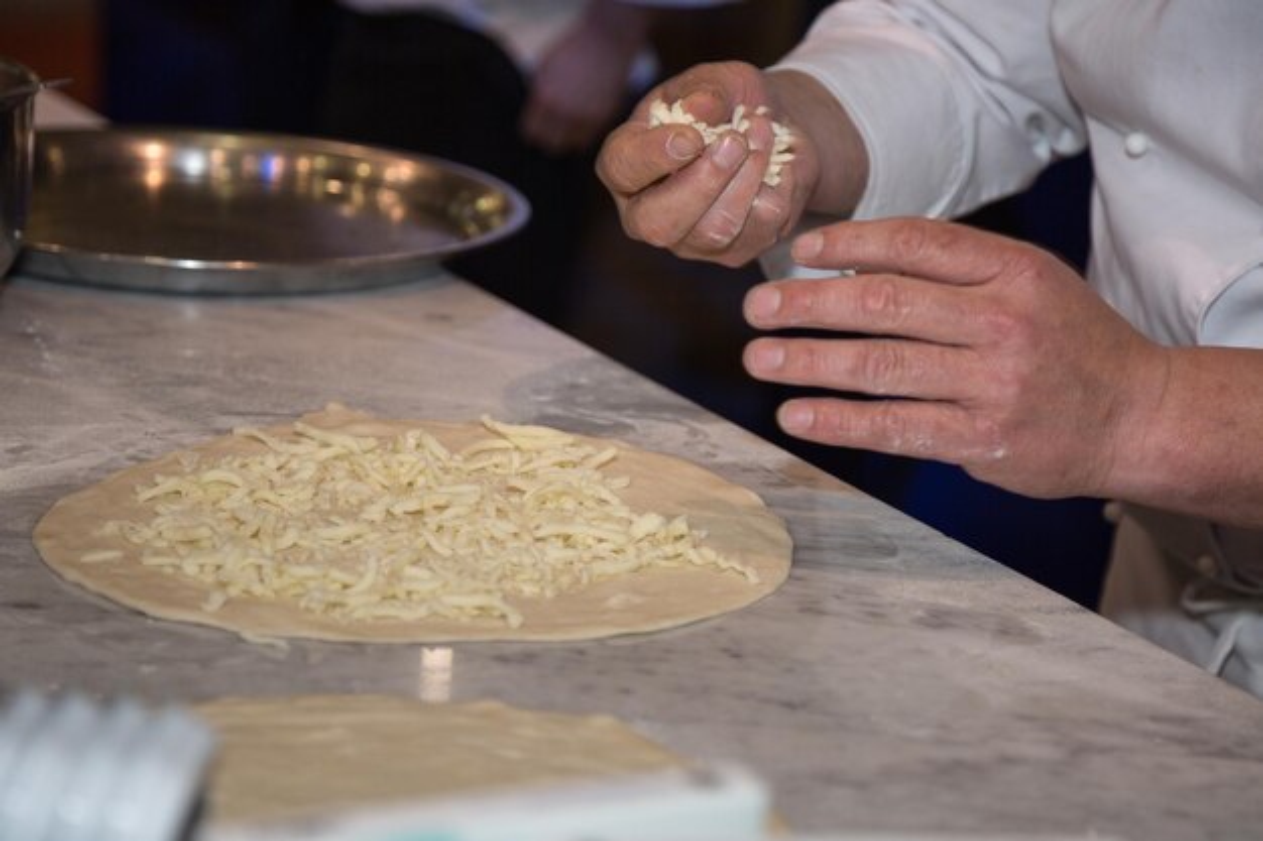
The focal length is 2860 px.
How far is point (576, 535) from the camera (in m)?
1.30
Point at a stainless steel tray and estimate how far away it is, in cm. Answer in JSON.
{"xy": [249, 210], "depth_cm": 177.7}
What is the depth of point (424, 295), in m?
1.70
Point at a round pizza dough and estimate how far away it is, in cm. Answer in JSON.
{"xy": [543, 618], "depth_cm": 122.6}
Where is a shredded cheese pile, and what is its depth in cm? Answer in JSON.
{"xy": [404, 521], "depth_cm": 130.6}
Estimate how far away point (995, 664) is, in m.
1.22
